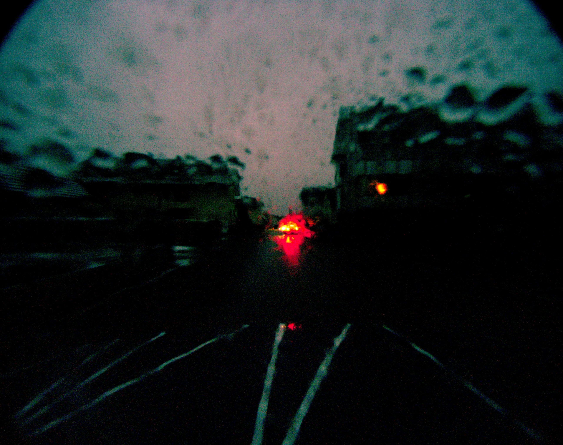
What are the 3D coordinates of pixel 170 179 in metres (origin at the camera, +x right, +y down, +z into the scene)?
(-13.50, -5.48, 23.81)

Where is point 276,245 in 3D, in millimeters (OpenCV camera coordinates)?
(-477, 1560, 14992)

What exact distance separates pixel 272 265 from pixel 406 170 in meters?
14.9

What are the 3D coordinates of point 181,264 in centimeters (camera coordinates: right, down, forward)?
(-383, 150, 751)

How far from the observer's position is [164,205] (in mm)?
24490

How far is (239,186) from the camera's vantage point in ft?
110

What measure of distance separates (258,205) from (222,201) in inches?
1143

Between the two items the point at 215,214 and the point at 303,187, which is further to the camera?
the point at 303,187

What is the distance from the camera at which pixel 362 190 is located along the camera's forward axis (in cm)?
1837

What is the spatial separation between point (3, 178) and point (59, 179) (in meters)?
5.45

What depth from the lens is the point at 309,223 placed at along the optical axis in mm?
38469

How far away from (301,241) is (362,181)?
7.52 meters

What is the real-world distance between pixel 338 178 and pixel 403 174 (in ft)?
24.0

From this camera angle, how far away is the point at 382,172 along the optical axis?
16472 mm

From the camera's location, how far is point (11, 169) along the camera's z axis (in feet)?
48.9

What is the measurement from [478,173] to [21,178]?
35.7 m

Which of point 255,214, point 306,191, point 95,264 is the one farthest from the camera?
point 255,214

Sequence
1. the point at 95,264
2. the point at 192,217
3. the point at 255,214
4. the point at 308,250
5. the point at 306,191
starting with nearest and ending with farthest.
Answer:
the point at 95,264 → the point at 308,250 → the point at 192,217 → the point at 306,191 → the point at 255,214

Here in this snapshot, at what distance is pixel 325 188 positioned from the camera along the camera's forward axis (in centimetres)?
4744

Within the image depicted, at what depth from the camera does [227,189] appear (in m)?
24.4

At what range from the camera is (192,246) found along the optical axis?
38.8 ft

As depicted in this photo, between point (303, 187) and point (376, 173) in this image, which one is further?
point (303, 187)

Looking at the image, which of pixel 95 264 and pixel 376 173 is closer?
pixel 95 264
